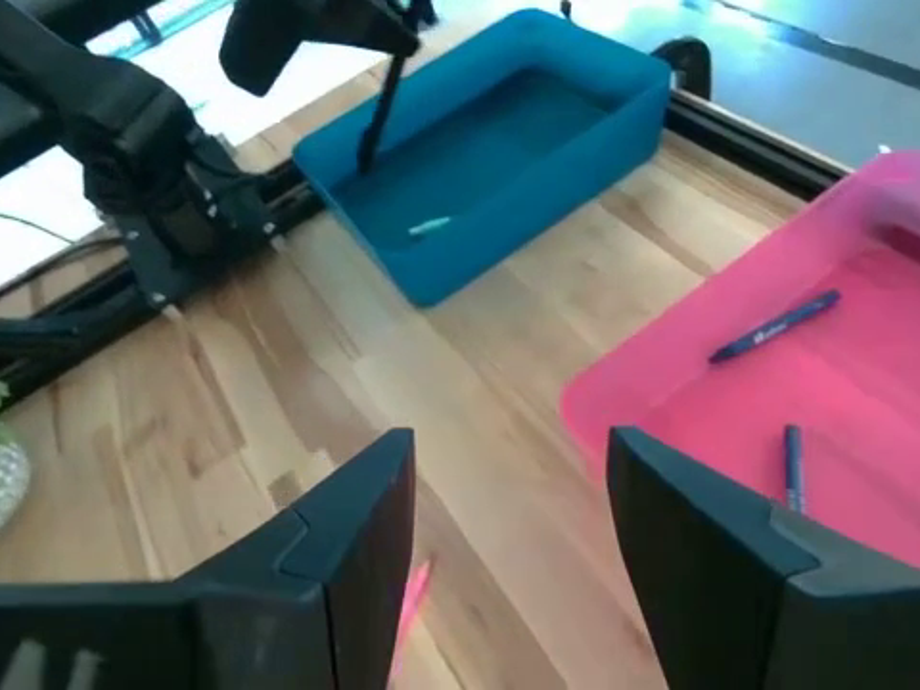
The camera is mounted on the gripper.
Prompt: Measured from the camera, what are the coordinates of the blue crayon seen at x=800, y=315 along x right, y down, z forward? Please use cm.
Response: [20.4, -1.8, 37.2]

